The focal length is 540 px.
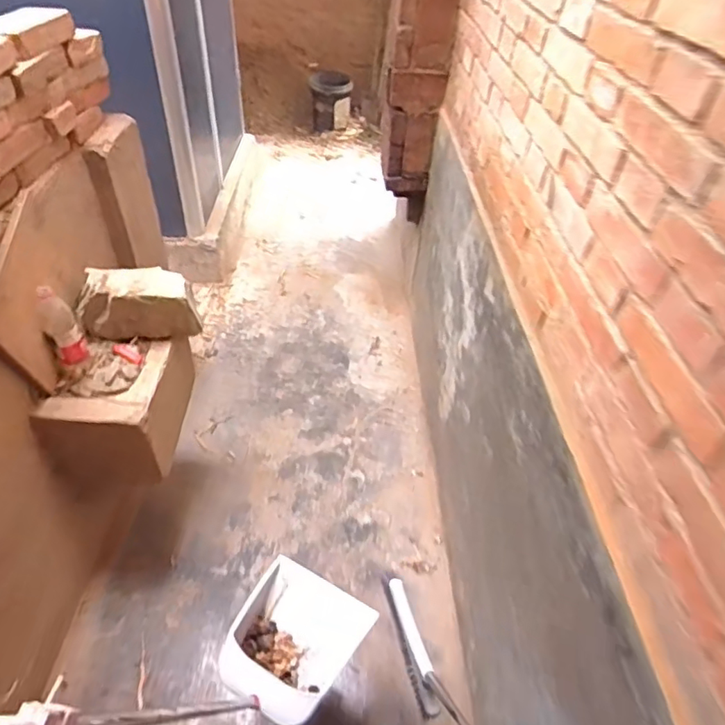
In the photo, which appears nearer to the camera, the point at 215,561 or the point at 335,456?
the point at 215,561

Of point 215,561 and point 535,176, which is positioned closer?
point 535,176

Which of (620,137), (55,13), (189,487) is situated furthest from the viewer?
(189,487)

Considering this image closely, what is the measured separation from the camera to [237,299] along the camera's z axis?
8.894 ft

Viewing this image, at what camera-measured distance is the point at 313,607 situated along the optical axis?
1196mm

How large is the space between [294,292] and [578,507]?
7.097ft

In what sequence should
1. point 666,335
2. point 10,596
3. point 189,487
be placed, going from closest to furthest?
point 666,335 < point 10,596 < point 189,487

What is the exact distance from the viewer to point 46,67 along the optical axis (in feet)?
4.16

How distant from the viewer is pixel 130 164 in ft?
5.25

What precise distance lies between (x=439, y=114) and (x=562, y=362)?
1.43 m

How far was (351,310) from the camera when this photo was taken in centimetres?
265.1

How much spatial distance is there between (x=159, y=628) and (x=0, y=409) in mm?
741

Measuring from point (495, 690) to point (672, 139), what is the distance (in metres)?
1.12

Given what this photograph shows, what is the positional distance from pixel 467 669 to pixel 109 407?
43.72 inches

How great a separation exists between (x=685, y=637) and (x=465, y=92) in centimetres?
154.9

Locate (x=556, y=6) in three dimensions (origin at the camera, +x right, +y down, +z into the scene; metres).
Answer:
(0.343, -0.629, 0.953)

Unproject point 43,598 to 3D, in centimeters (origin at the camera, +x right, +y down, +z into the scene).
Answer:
(-74.7, 55.2, 126.2)

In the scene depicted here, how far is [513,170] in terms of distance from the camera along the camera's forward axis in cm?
115.9

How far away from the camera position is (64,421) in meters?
1.25

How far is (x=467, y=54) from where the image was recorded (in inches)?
64.29

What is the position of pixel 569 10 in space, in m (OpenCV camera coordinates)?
(0.343, -0.584, 0.893)

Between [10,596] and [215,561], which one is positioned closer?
[10,596]

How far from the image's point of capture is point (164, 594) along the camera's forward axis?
153.2 cm
